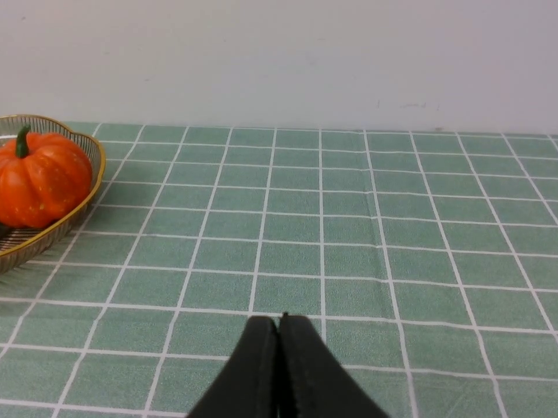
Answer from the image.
> Which is closer to the camera if you compare point column 100, row 291 and point column 156, row 204?
point column 100, row 291
> Does point column 94, row 24 fall at a range of less than 30 cm from the camera?
no
> camera to point column 444, row 208 distance pls
47 cm
> Estimate depth: point column 293, row 33.
53 cm
